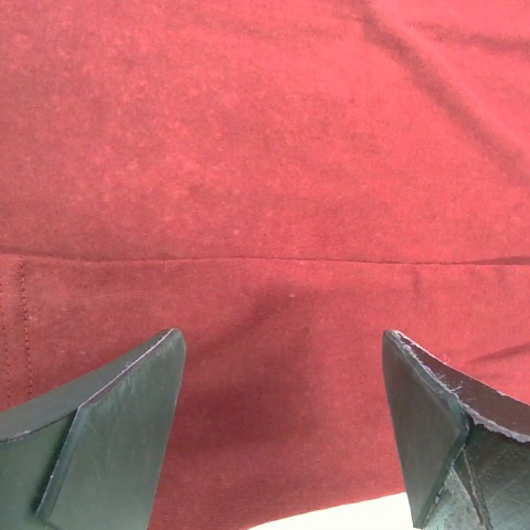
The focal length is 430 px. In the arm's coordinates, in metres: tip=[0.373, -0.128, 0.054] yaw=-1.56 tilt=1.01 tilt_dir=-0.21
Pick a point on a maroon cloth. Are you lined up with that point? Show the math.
Maroon cloth: pixel (282, 181)
Spot straight below the gripper: (252, 336)
Gap right in the picture ~ 0.013 m
Gap up in the picture ~ 0.071 m
Picture right, in the arm's axes = (cos(yaw), sin(yaw)) = (cos(-1.56), sin(-1.56)) = (0.011, -1.000)
Picture up, in the arm's axes = (-sin(yaw), cos(yaw)) = (1.000, 0.011)
Move = gap right * picture right + gap up * picture up = 0.013 * (0.011, -1.000) + 0.071 * (1.000, 0.011) = (0.071, -0.012) m
Target = tip + move = (0.373, -0.128) + (0.071, -0.012) = (0.444, -0.140) m
Distance to move = sqrt(0.071**2 + (-0.012)**2) = 0.072 m
Lined up (within 0.02 m)? 0.072 >= 0.02, so no
